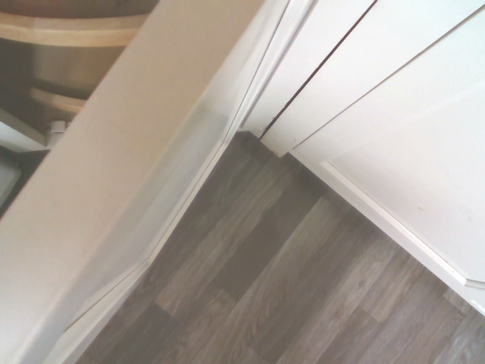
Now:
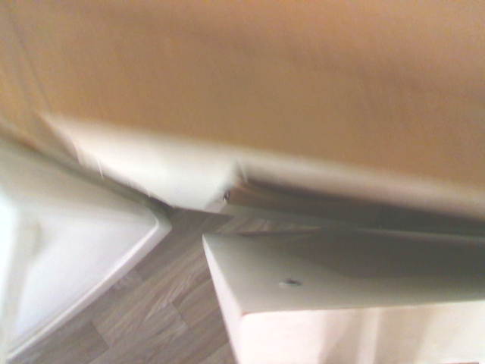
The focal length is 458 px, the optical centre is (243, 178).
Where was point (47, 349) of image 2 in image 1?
out of view
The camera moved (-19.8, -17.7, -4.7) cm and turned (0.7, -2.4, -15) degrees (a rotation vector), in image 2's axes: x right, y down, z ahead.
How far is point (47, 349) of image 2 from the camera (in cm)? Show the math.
Match in image 1: out of view, so can't triangulate
Depth ≈ 87.8 cm
